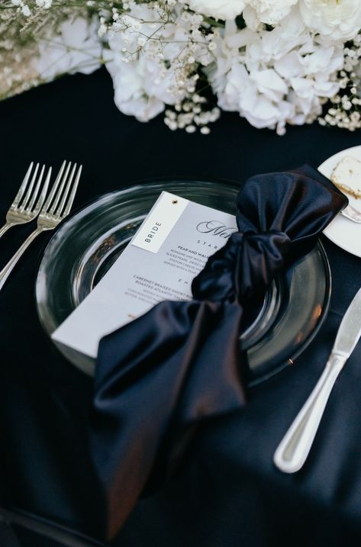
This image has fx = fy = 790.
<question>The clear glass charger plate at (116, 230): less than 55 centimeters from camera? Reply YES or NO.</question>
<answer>NO</answer>
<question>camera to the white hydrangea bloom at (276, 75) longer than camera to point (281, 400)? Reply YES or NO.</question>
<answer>YES</answer>
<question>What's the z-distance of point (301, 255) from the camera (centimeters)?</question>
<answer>86 centimeters</answer>
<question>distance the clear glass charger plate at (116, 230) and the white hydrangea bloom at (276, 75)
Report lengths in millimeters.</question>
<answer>305 millimeters</answer>
